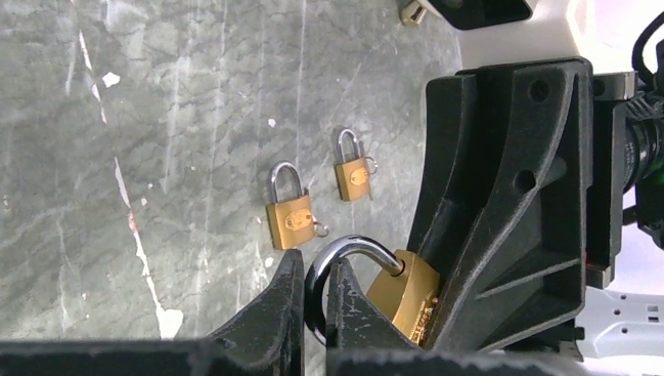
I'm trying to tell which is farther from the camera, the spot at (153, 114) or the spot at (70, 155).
spot at (153, 114)

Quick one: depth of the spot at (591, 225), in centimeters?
18.0

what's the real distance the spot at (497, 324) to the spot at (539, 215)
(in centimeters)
4.7

